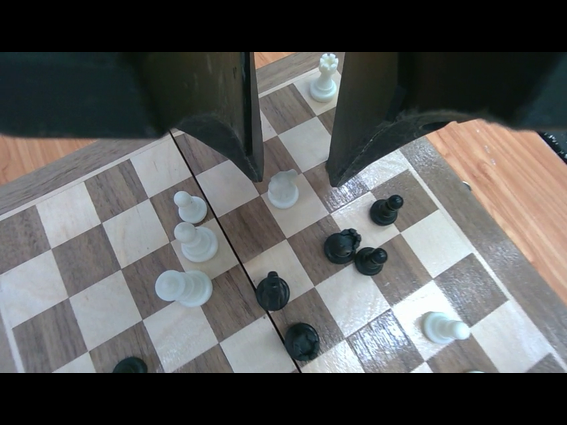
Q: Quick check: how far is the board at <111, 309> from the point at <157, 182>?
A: Around 0.074 m.
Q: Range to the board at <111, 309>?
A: Around 0.151 m.
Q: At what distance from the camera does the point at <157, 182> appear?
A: Around 0.173 m.
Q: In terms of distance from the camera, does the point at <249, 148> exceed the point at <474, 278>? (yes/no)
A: No.
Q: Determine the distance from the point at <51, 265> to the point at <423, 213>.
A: Around 0.214 m.
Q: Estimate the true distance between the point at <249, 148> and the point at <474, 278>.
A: Around 0.148 m.
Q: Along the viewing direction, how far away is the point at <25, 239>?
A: Around 0.162 m.
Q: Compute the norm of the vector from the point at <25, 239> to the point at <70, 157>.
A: Around 0.054 m.
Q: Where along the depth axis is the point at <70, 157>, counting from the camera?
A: Around 0.177 m.
